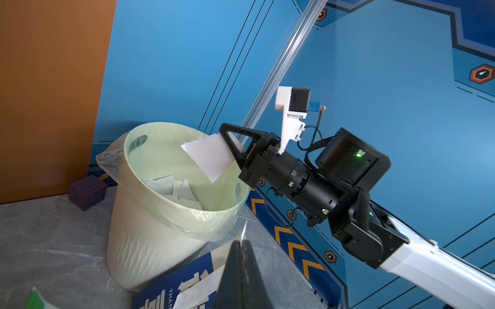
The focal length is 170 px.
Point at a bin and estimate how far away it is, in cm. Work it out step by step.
Position in the image: (149, 222)
Edge pixels: (122, 135), (194, 251)
Size in pixels = sqrt((194 - 122)^2 + (251 - 135)^2) = 137 px
Real size ≈ 24.1 cm
Depth = focal length * real size / size in pixels = 170 * 24.1 / 137 = 29.9 cm
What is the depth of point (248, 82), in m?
0.72
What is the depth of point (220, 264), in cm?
30.1
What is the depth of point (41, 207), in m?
0.42
